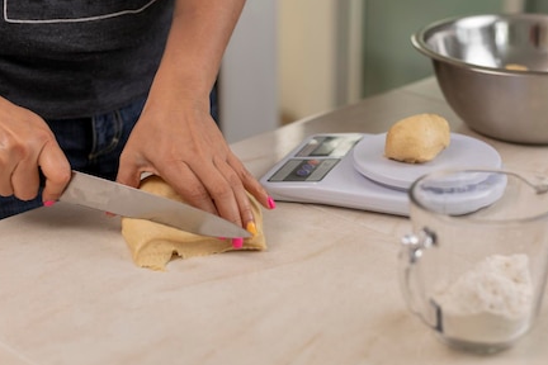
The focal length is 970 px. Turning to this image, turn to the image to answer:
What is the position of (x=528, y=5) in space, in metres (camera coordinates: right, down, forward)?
(0.71, -0.49, 2.69)

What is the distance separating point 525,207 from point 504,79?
0.32 metres

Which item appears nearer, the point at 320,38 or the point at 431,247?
the point at 431,247

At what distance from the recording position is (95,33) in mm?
1166

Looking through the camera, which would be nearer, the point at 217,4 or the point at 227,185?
the point at 227,185

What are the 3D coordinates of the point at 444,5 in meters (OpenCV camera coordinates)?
(0.52, -0.54, 2.94)

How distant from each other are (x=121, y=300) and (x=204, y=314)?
77 millimetres

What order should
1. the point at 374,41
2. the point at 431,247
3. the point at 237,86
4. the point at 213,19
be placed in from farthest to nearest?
the point at 374,41, the point at 237,86, the point at 213,19, the point at 431,247

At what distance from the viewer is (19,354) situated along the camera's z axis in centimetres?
75

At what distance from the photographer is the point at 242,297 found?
0.83 m

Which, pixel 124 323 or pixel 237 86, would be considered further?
pixel 237 86

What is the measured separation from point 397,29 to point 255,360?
8.19 feet

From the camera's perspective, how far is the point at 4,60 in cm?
115

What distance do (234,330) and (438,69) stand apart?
526mm

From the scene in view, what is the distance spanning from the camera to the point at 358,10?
10.4 ft

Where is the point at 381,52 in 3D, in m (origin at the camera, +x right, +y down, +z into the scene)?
(0.36, -0.43, 3.21)

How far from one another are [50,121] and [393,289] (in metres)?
0.54

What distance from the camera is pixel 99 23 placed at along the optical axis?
45.7 inches

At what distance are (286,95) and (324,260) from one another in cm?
255

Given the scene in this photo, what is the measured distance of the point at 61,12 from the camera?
44.6 inches

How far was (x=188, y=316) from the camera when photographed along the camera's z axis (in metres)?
0.80

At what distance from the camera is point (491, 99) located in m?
1.12

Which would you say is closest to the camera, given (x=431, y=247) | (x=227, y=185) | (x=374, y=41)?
(x=431, y=247)
